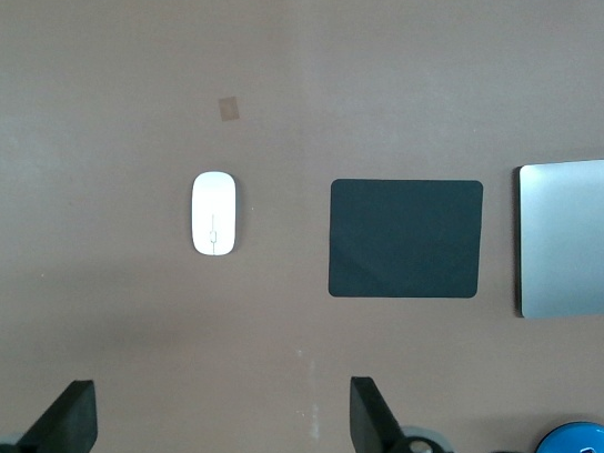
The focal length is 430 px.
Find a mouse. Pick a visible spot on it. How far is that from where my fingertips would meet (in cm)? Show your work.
Where the fingertips would meet: at (225, 386), depth ≈ 16.4 cm
Mouse: at (212, 188), depth ≈ 57.9 cm
Forward = object depth − fingertip depth = 57.9 − 16.4 = 41.5 cm
Right of the fingertips ≈ -4.3 cm
Down from the fingertips ≈ -11.0 cm
Distance = √(forward² + right² + down²) = √(41.5² + (-4.3)² + (-11.0)²) = 43.1 cm
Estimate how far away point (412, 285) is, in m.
0.594
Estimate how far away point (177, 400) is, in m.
0.616
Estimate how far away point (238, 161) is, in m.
0.582
